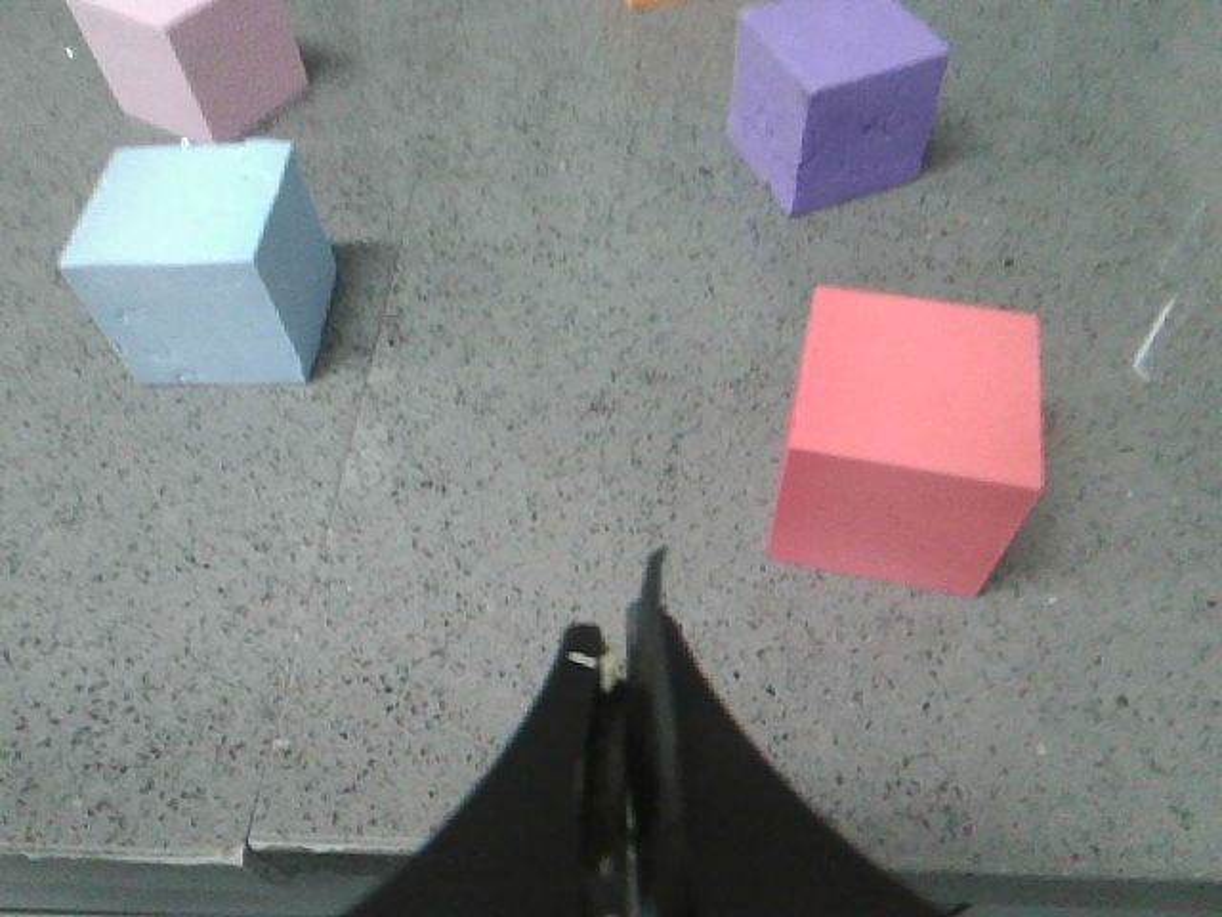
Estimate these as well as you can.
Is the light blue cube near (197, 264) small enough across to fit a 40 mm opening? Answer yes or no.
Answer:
No.
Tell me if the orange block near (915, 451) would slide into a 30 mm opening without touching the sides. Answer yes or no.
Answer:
No.
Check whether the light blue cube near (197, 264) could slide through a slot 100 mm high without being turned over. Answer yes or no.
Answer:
Yes.
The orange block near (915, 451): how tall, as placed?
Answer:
60 mm.
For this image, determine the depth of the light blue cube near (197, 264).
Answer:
290 mm.
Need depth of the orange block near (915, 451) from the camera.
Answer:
236 mm.
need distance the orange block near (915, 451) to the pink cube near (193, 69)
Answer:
328 mm.
